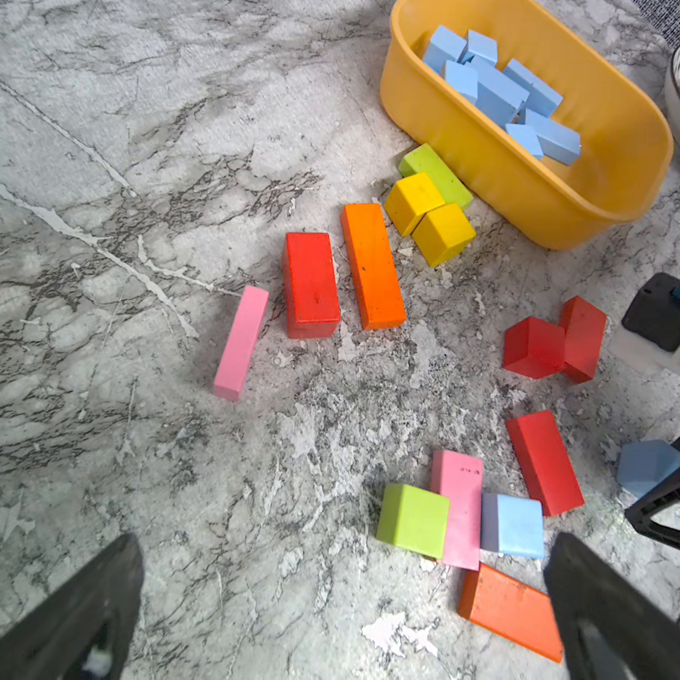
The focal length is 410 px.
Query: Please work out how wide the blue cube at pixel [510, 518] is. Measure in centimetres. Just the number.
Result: 3.4
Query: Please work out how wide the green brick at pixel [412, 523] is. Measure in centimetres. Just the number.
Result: 3.5
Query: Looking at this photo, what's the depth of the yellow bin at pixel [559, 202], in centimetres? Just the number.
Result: 29.8
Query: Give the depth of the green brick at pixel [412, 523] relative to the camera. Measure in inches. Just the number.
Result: 8.6
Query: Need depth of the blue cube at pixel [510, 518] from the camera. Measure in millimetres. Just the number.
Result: 232
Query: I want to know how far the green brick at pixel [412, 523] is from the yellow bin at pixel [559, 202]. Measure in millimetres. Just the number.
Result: 231
